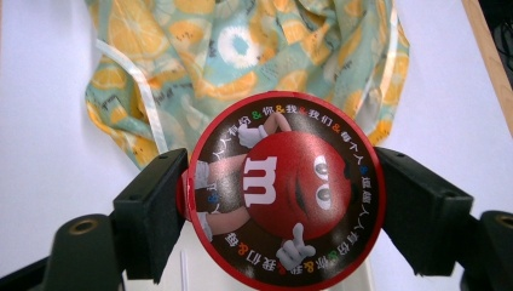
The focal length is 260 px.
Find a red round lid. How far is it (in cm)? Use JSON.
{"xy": [286, 195], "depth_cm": 8.4}
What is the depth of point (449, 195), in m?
0.065
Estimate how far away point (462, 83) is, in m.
0.312
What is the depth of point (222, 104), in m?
0.230
